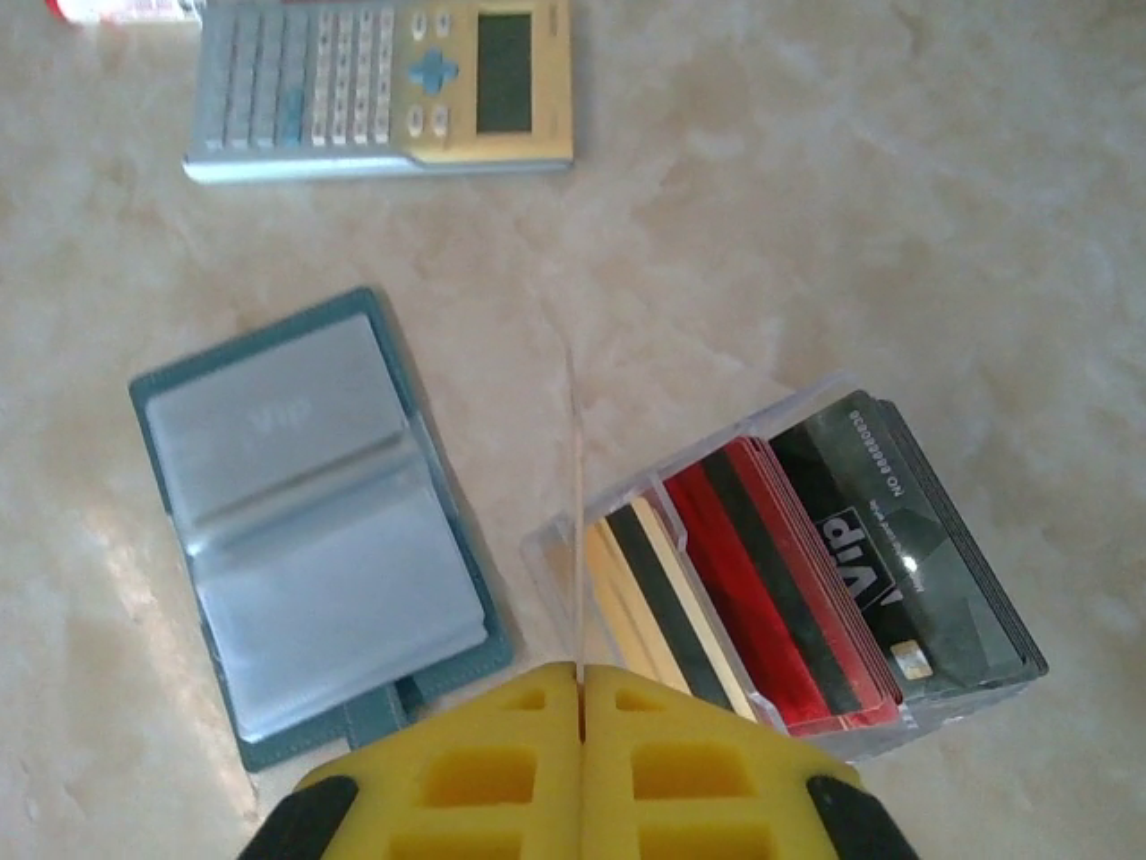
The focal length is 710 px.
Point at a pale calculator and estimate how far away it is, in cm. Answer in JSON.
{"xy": [316, 90], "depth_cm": 29.0}
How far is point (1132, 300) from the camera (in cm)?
28.0
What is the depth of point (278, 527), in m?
0.260
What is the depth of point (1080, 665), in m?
0.252
